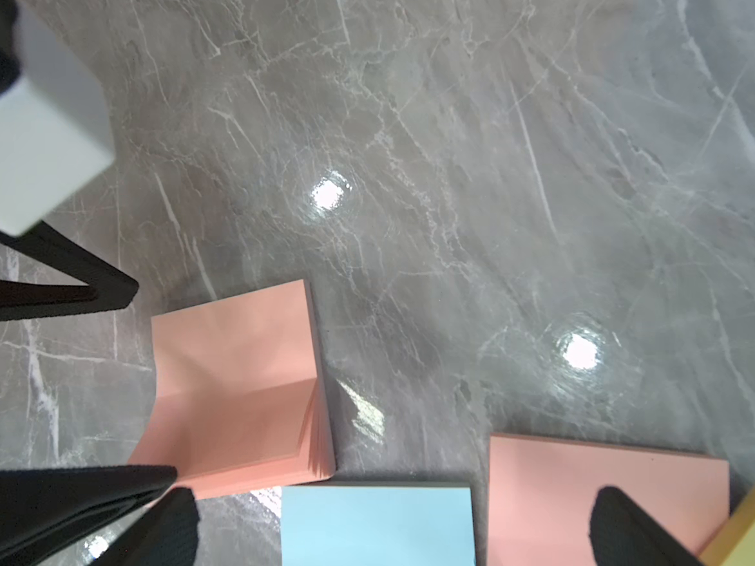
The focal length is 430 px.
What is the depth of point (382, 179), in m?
0.193
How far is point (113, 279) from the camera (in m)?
0.176
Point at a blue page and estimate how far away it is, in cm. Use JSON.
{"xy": [379, 552], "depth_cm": 16.5}
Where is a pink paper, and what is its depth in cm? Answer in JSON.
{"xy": [238, 426], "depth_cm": 17.0}
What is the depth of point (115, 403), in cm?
20.7
